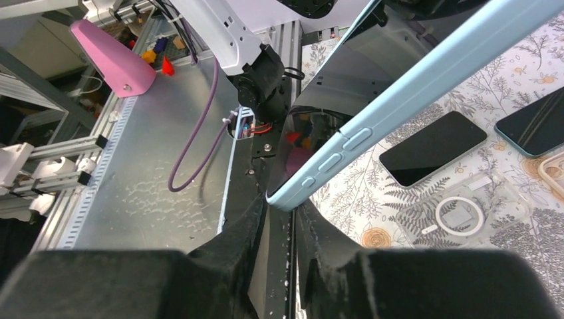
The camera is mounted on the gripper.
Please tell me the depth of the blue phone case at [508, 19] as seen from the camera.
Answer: The depth is 2.2 inches.
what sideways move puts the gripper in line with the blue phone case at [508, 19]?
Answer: About 1.8 inches to the right, I think.
